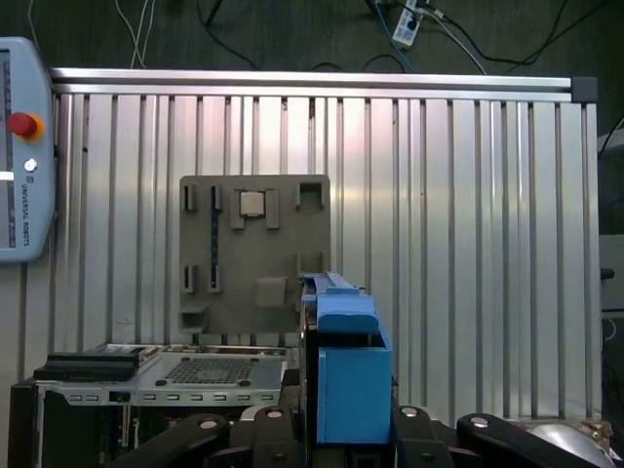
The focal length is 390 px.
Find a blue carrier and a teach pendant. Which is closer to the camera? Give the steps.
Blue carrier: pixel (346, 374), depth ≈ 11.0 cm
Teach pendant: pixel (19, 146), depth ≈ 49.9 cm
Comparison: 11.0 < 49.9
Answer: blue carrier
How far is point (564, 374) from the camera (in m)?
0.55
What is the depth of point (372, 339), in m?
0.12
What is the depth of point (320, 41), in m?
1.41
